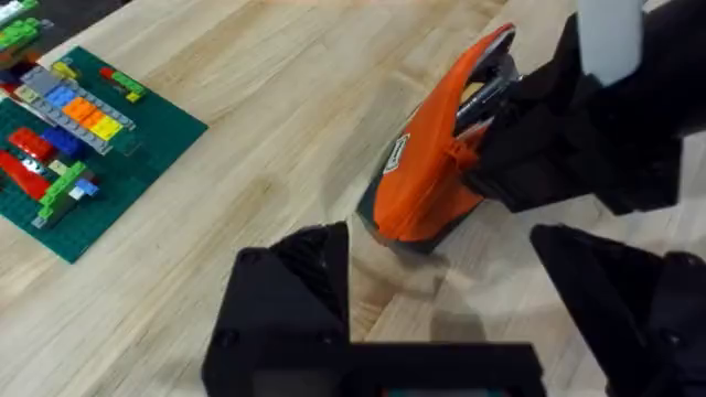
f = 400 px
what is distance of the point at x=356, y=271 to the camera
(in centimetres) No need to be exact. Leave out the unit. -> 34
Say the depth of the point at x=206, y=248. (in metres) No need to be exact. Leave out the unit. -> 0.33
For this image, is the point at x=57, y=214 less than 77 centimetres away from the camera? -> yes
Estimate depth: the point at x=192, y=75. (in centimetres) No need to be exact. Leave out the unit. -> 40
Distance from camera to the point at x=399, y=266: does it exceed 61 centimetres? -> no
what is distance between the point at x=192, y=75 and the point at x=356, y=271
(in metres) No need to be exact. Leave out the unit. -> 0.26
